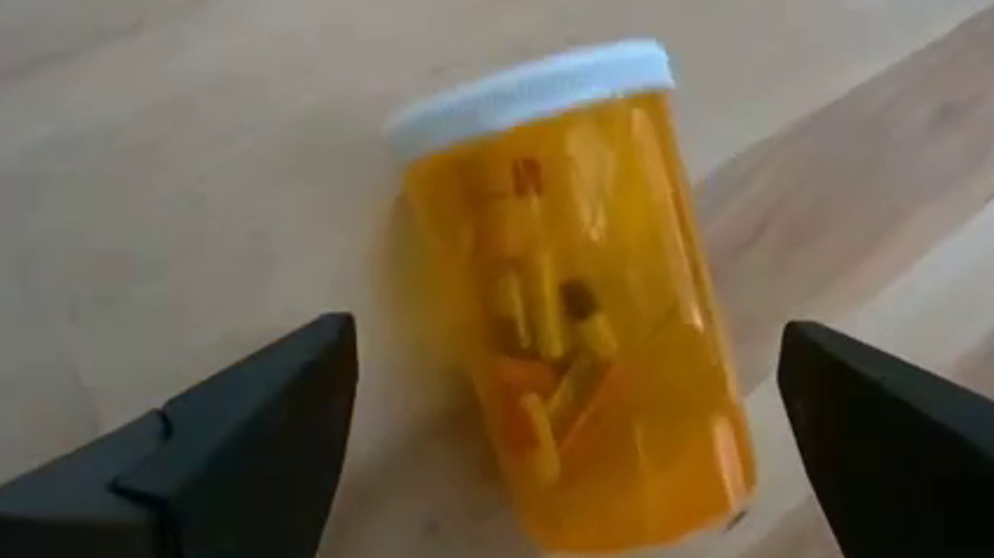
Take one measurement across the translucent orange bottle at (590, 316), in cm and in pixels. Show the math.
Physical size ~ 6.9 cm
Edges: (519, 66), (654, 542)
Size in the image = sqrt((654 - 519)**2 + (542 - 66)**2) = 495 px
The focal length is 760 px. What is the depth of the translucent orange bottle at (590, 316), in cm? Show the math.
Distance = focal length * physical size / size in the image = 760 * 6.9 / 495 = 10.6 cm
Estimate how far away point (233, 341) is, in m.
0.12
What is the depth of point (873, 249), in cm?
17.7
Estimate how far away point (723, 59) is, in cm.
16.6
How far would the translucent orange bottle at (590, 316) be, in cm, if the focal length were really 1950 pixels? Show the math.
Distance = focal length * physical size / size in the image = 1950 * 6.9 / 495 = 27.2 cm
